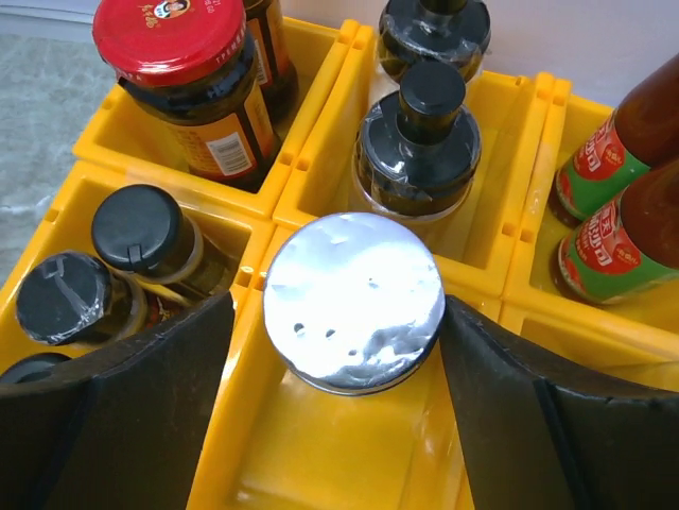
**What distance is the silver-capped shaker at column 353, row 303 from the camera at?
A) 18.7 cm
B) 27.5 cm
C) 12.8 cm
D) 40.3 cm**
C

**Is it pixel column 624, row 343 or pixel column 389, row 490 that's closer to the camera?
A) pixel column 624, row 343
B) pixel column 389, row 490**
A

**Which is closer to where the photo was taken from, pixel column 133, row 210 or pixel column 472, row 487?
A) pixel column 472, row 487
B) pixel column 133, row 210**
A

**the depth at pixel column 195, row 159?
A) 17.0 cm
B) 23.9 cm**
B

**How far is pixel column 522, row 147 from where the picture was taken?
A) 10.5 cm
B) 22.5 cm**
B

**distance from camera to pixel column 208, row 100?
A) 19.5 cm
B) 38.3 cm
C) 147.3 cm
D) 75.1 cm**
A

